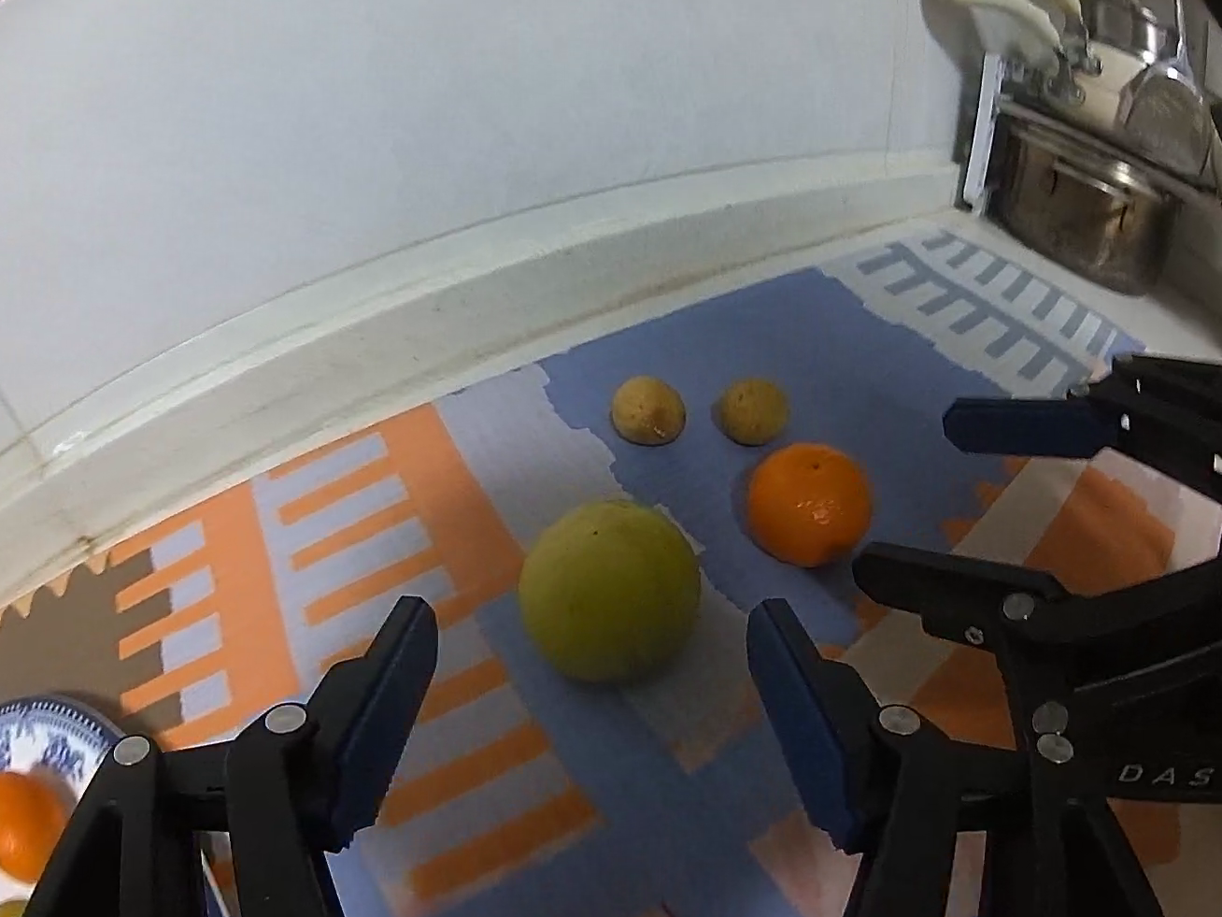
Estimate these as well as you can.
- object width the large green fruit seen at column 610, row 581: 5 cm
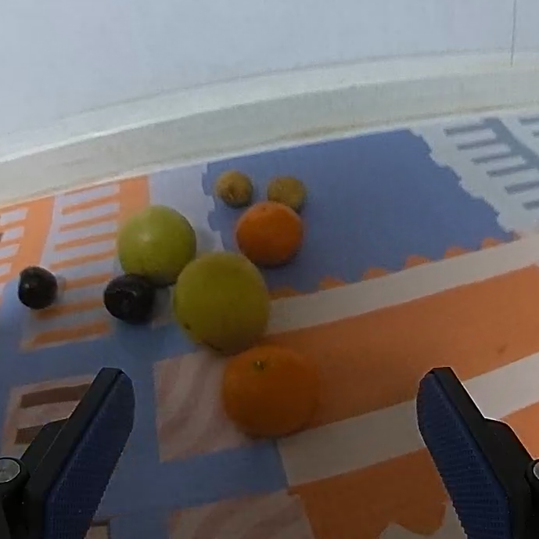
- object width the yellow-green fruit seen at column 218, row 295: 5 cm
